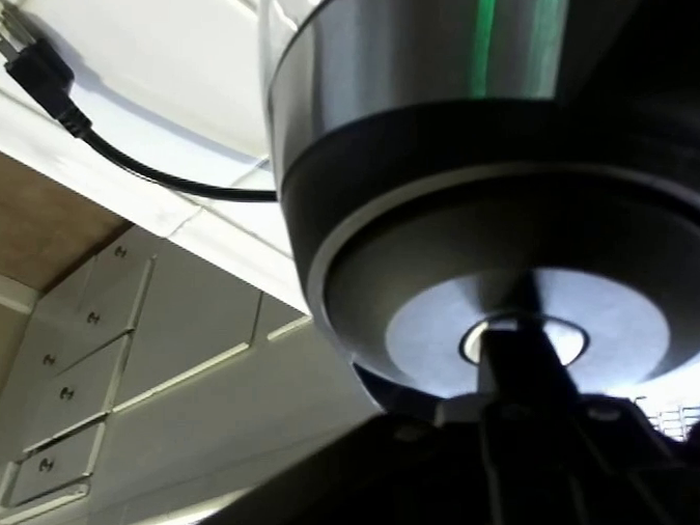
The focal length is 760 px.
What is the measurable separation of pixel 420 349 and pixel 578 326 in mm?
36

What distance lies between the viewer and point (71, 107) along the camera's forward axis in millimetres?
419

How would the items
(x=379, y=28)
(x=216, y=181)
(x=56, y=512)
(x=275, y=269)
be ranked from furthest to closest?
(x=56, y=512), (x=275, y=269), (x=216, y=181), (x=379, y=28)

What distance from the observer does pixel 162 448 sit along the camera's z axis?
1.320 metres

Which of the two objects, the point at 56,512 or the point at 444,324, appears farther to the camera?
the point at 56,512

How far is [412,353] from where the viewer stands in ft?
0.577

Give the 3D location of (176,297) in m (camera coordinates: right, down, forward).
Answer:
(-0.365, 0.075, 1.615)

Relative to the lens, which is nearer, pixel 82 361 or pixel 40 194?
pixel 82 361

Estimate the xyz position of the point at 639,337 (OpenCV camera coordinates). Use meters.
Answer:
(0.063, 0.017, 0.164)

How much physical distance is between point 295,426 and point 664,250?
94.5 centimetres

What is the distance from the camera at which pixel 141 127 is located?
45.7 centimetres

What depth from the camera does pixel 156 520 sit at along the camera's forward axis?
3.973 feet

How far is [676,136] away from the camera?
13.1 cm

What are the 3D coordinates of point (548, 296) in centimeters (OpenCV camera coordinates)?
(4.0, 0.7, 15.3)

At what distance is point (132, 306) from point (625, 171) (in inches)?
68.28

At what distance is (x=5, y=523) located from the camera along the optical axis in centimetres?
170.1

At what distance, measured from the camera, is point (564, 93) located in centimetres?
13.3

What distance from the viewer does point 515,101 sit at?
0.137 m

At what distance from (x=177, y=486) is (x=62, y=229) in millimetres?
1235

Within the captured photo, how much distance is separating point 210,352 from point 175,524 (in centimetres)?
30.8

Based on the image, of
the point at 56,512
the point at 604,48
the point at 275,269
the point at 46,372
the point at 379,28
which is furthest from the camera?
the point at 46,372

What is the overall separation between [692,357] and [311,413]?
35.02 inches

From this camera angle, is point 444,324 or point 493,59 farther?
point 444,324
